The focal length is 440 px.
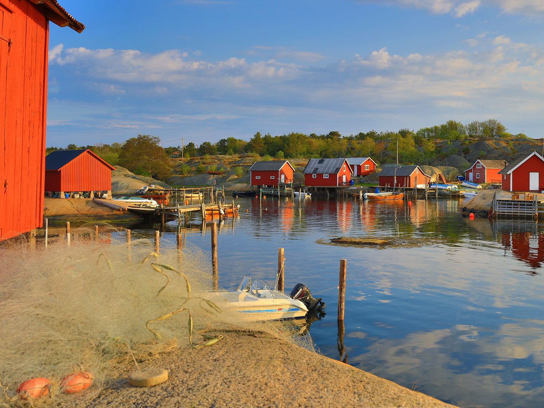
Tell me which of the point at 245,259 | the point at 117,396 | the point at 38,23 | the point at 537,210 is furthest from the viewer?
the point at 537,210

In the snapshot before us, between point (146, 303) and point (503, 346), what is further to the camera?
point (503, 346)

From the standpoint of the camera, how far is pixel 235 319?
11367 millimetres

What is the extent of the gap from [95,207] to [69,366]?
35.8 m

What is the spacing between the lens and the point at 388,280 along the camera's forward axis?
1845 centimetres

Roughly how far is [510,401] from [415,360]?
2.35 meters

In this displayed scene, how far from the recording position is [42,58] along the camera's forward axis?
549 inches

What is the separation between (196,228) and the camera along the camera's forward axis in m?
38.2

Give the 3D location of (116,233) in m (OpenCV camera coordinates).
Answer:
(-11.54, 2.17, 32.94)

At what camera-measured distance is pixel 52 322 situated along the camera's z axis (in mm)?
7867

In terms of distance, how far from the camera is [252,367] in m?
8.49

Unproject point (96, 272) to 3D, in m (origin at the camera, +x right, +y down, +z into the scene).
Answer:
(-3.53, 1.38, 8.92)

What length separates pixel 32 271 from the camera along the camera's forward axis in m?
9.10

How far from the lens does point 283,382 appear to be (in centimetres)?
786

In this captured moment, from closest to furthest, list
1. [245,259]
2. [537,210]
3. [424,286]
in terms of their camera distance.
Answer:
[424,286]
[245,259]
[537,210]

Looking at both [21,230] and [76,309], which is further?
[21,230]

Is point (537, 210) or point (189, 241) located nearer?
point (189, 241)

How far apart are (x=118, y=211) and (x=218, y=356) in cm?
3360

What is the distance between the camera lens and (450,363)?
1041 cm

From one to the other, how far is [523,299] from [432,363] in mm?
7564

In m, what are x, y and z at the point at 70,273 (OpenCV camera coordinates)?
(-3.99, 1.38, 8.78)

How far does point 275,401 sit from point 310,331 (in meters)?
5.79

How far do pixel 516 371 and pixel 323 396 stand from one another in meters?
5.54
